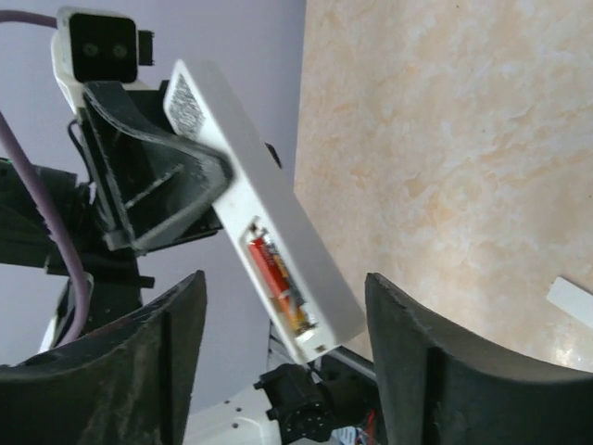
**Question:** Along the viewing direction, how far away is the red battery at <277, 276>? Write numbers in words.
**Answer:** six inches

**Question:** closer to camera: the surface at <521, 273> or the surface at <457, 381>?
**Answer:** the surface at <457, 381>

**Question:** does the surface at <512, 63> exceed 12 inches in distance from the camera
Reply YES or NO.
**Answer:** YES

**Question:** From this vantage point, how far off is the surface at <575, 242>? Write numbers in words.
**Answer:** thirteen inches

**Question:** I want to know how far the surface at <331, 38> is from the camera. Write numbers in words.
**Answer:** twenty-seven inches

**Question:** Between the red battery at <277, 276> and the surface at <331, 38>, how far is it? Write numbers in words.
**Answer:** twenty-five inches

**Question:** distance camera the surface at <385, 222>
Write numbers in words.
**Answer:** twenty-two inches

